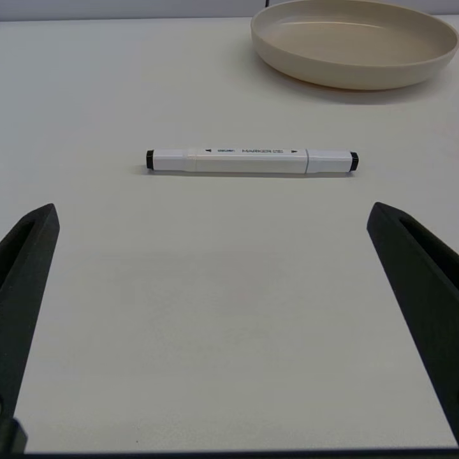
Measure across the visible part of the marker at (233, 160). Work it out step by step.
Physical size ≈ 15.2 cm
Edges: (146, 159), (358, 162)
Size in pixels = √((358 − 146)² + (162 − 159)²) = 212 px
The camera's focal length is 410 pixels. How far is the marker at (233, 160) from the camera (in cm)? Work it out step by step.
Depth = focal length × physical size / size in pixels = 410 × 15.2 / 212 = 29.4 cm
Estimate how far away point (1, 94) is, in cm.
41.8
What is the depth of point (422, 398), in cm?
17.9
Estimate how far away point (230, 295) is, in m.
0.224
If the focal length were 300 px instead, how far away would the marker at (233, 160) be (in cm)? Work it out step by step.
Depth = focal length × physical size / size in pixels = 300 × 15.2 / 212 = 21.5 cm
